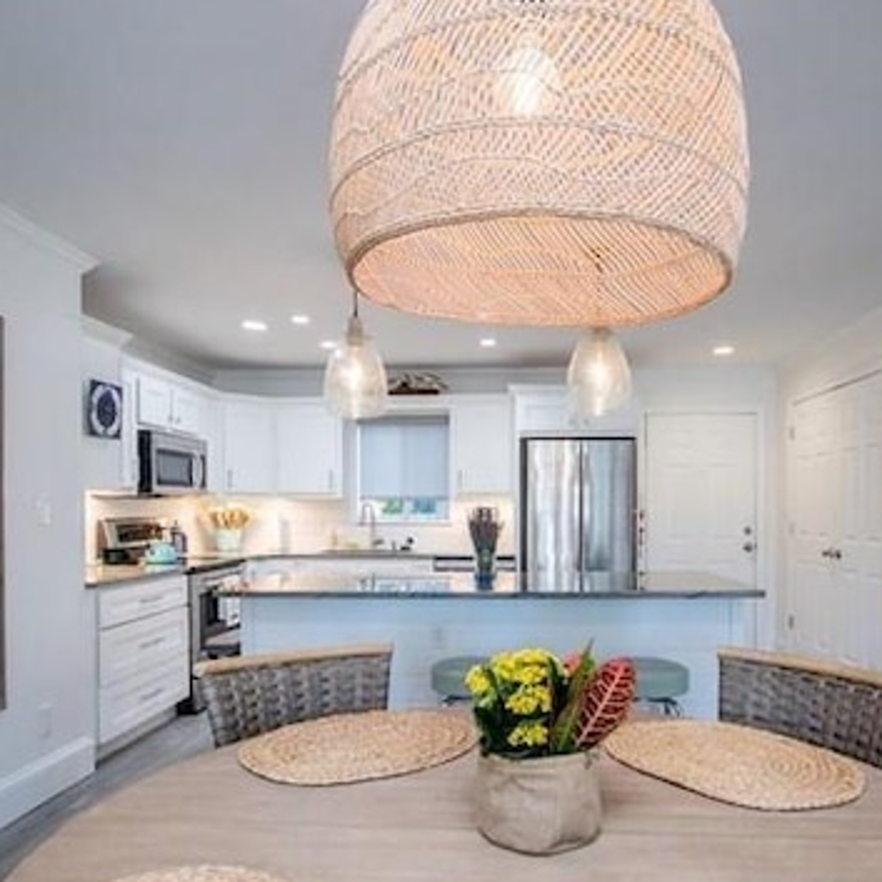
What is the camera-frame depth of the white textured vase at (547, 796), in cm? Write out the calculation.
Edge pixels: (475, 804), (603, 804)
True size parallel to the image plane ≈ 17.3 cm
Apparent size = 603 - 475 = 128 px
Focal length ≈ 720 px
Depth = focal length × true size / apparent size = 720 × 17.3 / 128 = 97.3 cm
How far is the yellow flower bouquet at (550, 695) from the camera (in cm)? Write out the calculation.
Edge pixels: (464, 685), (635, 680)
True size parallel to the image plane ≈ 23.4 cm
Apparent size = √((635 - 464)² + (685 - 680)²) = 171 px
Depth = focal length × true size / apparent size = 720 × 23.4 / 171 = 98.5 cm
